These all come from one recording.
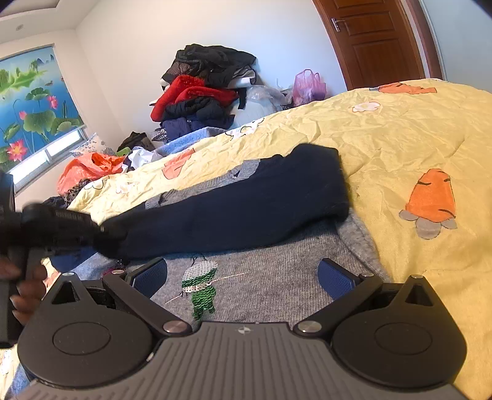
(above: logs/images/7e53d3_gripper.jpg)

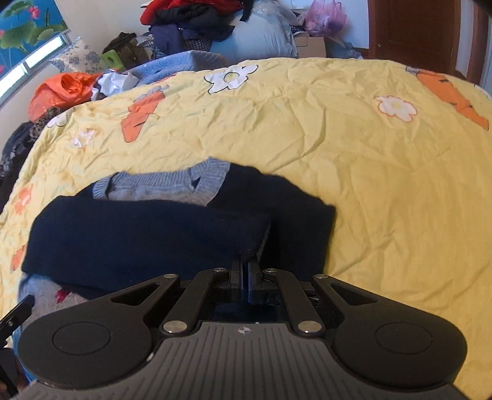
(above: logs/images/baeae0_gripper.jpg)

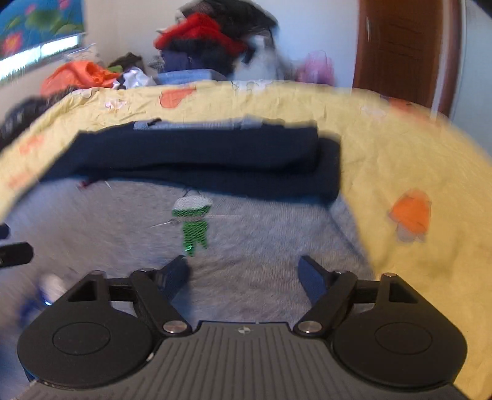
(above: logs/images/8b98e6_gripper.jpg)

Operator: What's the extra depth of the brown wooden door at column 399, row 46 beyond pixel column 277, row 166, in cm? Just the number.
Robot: 111.1
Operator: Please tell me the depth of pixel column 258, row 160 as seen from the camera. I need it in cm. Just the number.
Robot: 22.6
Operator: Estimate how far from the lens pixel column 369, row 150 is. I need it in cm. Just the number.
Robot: 28.0
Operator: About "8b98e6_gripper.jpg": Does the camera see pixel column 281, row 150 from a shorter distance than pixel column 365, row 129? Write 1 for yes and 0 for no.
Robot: 1
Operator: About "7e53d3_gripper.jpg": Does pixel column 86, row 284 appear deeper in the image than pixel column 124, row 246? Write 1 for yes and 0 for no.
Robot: 0
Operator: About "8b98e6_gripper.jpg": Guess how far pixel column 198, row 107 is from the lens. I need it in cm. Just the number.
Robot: 41.8
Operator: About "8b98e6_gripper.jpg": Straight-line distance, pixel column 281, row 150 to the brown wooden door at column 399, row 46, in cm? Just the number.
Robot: 227.2
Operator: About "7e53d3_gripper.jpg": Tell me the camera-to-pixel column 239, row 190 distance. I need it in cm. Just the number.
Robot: 25.8
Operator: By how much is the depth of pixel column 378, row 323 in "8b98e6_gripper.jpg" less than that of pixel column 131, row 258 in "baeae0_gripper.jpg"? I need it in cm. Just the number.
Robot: 12.9
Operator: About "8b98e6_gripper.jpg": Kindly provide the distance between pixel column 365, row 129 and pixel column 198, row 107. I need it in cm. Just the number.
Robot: 31.6
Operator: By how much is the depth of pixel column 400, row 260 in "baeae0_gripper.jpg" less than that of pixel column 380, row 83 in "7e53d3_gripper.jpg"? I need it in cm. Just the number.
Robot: 150.2
